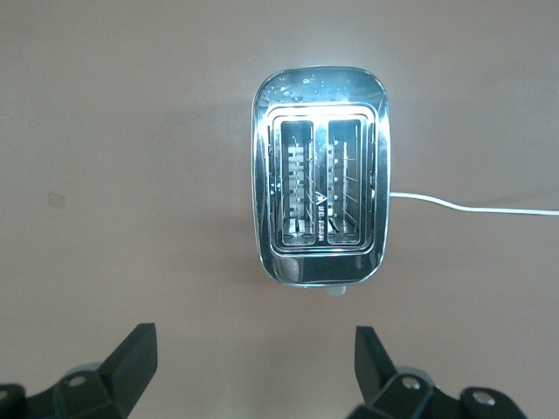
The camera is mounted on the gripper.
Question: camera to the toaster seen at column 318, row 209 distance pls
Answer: 0.388 metres

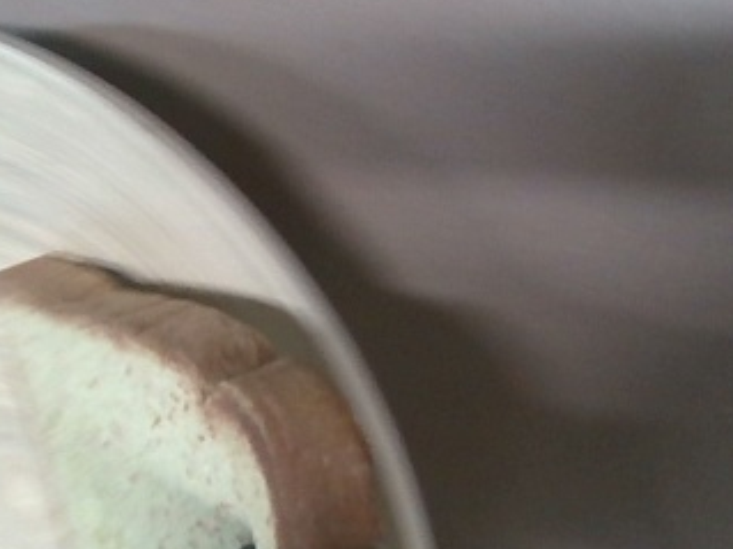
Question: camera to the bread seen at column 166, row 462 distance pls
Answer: 0.173 metres

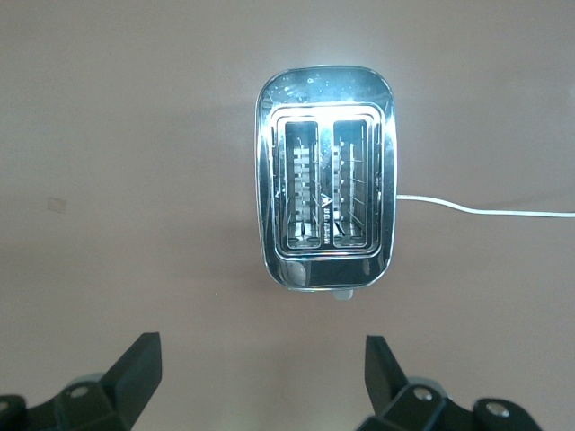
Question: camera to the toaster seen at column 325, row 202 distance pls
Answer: 0.389 metres

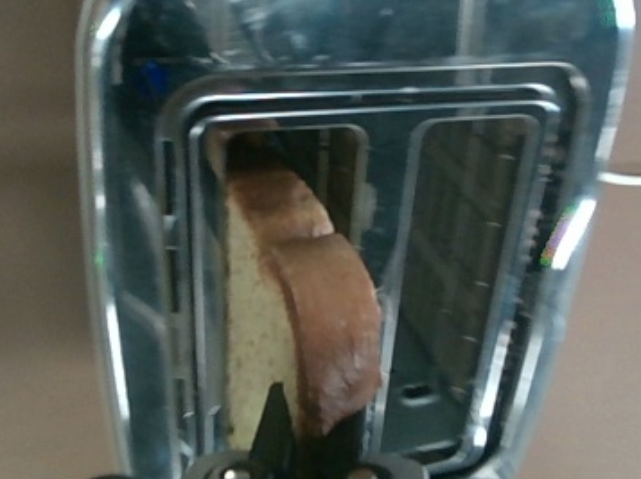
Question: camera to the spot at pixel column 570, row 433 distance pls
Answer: 0.605 metres

